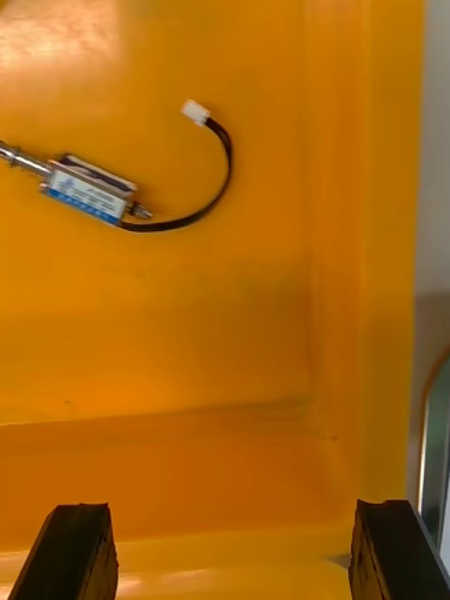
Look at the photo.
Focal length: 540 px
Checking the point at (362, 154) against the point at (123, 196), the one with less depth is the point at (362, 154).
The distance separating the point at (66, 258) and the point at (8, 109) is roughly 60 mm.
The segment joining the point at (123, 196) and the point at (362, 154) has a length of 88 mm.
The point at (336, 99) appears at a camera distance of 160 mm.
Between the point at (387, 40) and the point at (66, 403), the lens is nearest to the point at (387, 40).
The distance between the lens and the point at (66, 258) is 217 mm.
